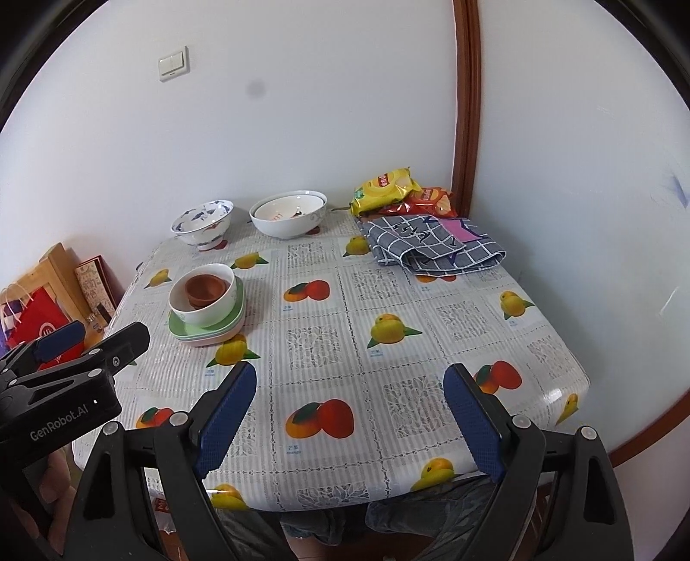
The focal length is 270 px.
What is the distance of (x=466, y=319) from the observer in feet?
1.342

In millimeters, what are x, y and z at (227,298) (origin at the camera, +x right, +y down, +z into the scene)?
(-187, 7, 372)

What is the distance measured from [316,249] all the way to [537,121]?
0.610 m

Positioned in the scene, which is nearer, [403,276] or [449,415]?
[449,415]

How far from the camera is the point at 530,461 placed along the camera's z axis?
5.3cm

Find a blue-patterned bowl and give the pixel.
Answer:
(202, 225)

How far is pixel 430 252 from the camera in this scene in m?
0.507

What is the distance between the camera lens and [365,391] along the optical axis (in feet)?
1.073

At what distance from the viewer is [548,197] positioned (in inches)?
17.62

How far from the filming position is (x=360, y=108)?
0.595 m

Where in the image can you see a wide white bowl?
[287, 215]

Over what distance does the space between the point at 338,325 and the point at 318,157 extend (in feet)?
1.642

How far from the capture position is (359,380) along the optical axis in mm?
339

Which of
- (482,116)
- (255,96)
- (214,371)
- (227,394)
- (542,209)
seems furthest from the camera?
(482,116)

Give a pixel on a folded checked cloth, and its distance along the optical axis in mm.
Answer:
[431, 246], 528 mm

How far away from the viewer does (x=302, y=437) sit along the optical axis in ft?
0.923

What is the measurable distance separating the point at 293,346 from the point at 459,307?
282 millimetres

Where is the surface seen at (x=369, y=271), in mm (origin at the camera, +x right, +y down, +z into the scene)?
(36, -43, 510)

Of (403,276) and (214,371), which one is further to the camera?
(403,276)

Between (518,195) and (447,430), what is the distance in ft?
1.927
